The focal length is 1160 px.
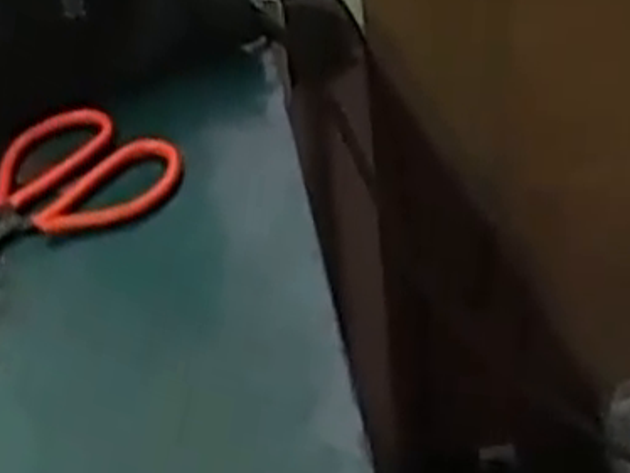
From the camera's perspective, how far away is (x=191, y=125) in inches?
21.77

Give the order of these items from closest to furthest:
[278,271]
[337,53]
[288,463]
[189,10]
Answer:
[288,463]
[278,271]
[189,10]
[337,53]

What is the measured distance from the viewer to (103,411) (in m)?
0.426

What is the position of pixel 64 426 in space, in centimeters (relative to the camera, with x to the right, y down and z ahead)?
(-9.2, 7.0, 42.2)

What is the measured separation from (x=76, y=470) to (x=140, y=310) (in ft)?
0.254

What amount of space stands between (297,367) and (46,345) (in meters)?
0.100

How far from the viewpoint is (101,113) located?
21.50 inches

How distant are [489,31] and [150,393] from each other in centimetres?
69.7

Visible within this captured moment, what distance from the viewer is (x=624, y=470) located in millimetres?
983

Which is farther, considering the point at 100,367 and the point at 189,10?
the point at 189,10

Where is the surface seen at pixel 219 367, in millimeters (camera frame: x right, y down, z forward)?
(-36, 50, 438)

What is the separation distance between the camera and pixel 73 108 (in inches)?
21.72

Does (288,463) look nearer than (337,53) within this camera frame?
Yes

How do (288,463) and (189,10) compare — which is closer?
(288,463)

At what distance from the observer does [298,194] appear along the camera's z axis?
0.514m

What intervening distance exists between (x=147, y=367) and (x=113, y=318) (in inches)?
1.17

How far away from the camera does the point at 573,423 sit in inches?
41.47

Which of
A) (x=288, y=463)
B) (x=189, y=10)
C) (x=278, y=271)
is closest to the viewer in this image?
(x=288, y=463)

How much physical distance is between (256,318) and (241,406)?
4.2 centimetres

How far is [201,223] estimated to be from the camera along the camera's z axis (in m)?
0.494

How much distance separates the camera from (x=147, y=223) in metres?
0.494

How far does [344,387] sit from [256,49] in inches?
8.42

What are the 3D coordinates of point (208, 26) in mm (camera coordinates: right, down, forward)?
(-51, -100, 567)
